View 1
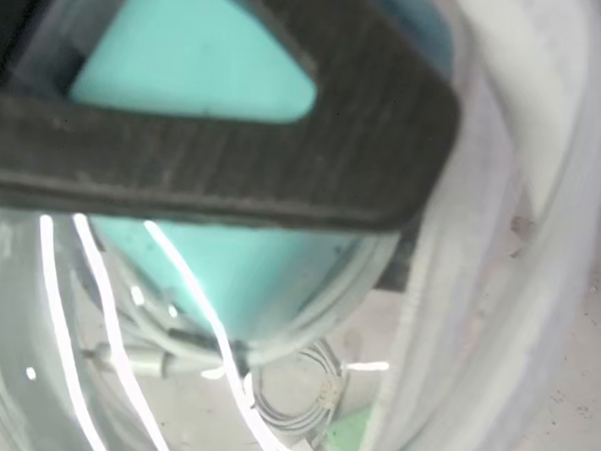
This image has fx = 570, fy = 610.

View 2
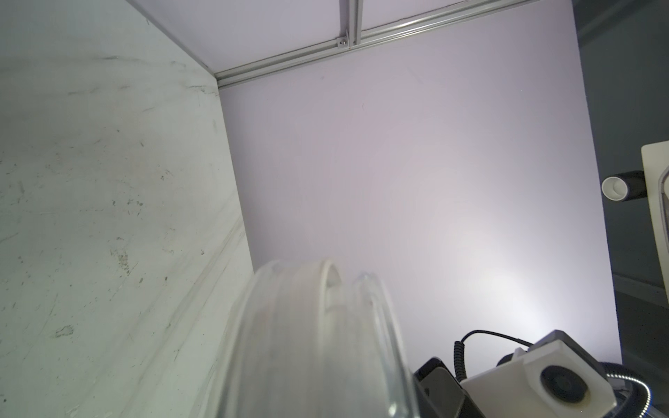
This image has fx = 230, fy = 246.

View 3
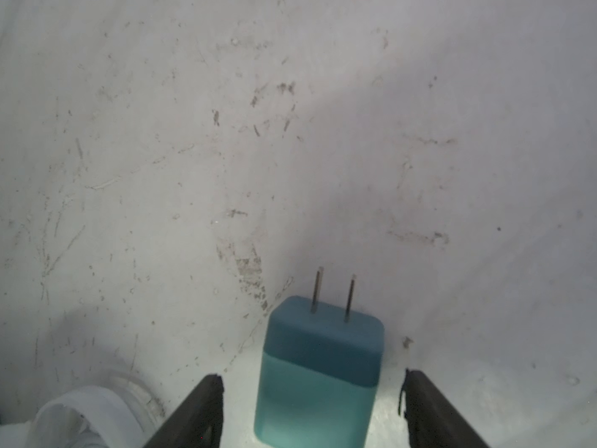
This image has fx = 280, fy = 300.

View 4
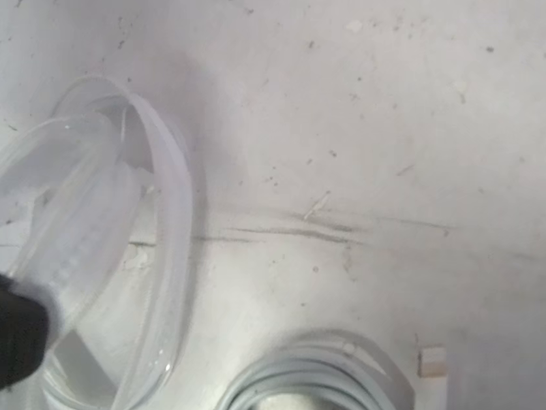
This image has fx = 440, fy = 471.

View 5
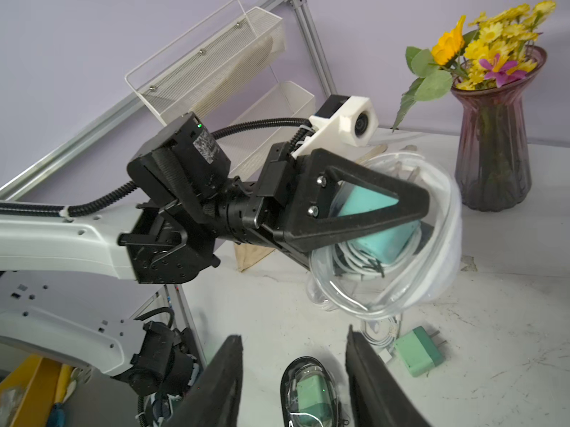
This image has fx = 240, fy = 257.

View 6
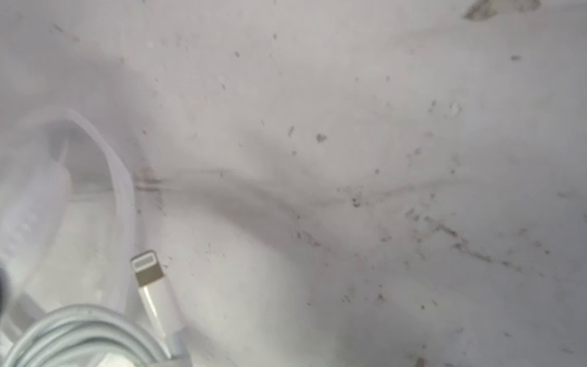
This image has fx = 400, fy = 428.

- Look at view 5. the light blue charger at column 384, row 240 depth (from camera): 14.3 cm.
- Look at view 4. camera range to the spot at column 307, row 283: 12.4 cm.
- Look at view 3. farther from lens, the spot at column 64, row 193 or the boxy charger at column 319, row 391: The spot at column 64, row 193.
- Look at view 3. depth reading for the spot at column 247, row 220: 13.1 cm.
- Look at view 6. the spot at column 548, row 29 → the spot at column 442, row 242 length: 7.1 cm.
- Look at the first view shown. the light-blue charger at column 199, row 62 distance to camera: 6.9 cm.
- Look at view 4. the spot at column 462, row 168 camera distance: 10.8 cm.
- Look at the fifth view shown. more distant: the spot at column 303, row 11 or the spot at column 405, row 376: The spot at column 303, row 11.
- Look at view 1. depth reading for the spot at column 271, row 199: 6.1 cm.
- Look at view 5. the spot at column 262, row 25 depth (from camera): 56.4 cm.
